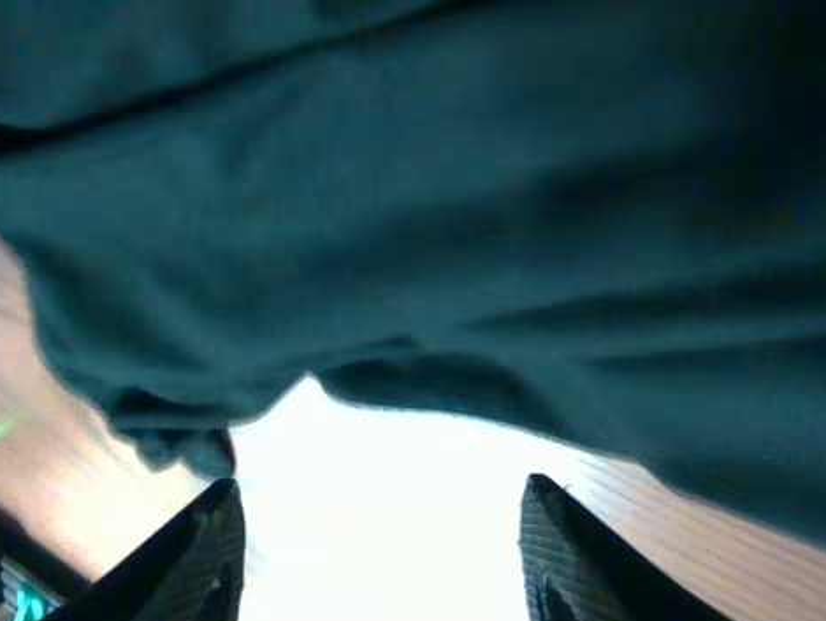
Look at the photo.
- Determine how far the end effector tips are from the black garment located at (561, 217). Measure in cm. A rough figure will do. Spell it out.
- Nine centimetres
